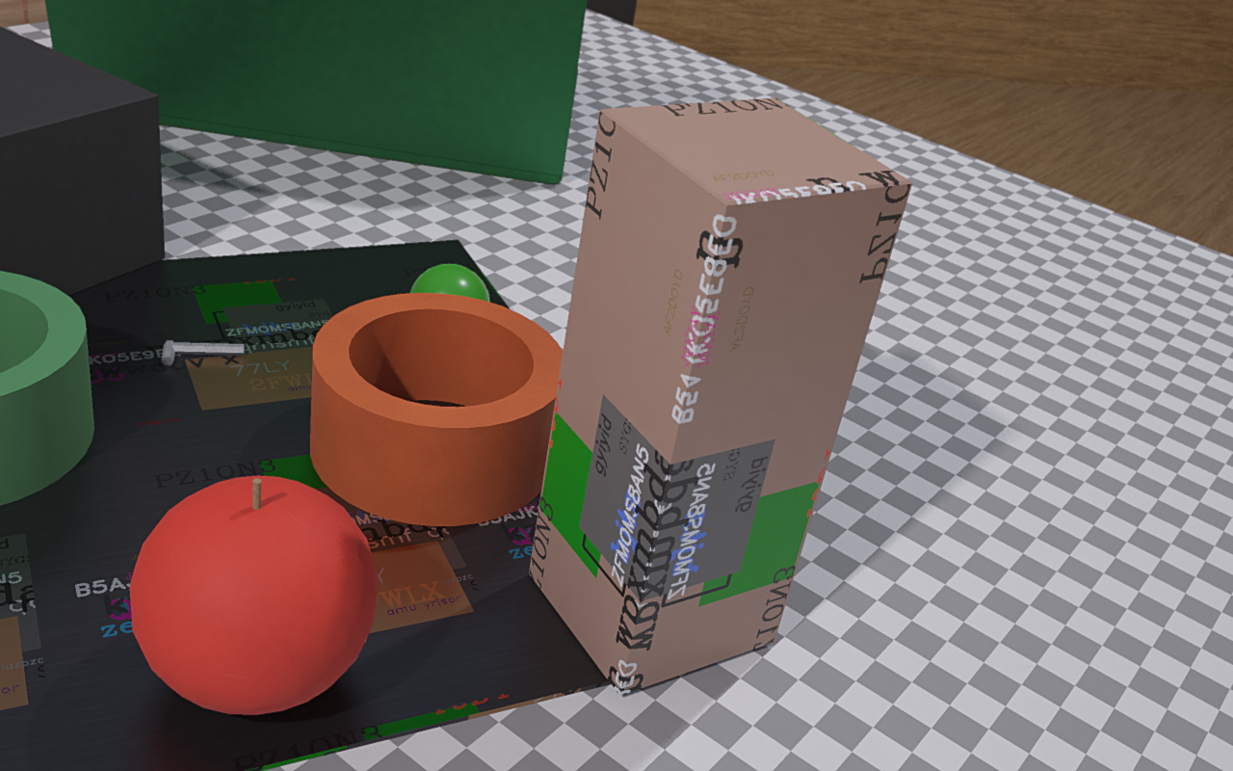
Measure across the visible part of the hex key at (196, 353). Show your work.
Real size ≈ 3.5 cm
Opposite edges: (163, 353), (243, 353)
Apparent size = 243 − 163 = 80 px
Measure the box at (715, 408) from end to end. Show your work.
Real size ≈ 20.3 cm
Opposite edges: (674, 676), (763, 99)
Apparent size = √((763 − 674)² + (676 − 99)²) = 584 px
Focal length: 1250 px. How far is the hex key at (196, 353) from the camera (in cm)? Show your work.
Distance from the camera = focal length × real size ÷ apparent size = 1250 × 3.5 ÷ 80 = 54.7 cm
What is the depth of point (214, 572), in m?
0.369
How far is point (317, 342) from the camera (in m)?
0.512
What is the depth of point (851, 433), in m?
0.611
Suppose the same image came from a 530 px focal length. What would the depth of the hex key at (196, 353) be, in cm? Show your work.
Distance from the camera = focal length × real size ÷ apparent size = 530 × 3.5 ÷ 80 = 23.2 cm
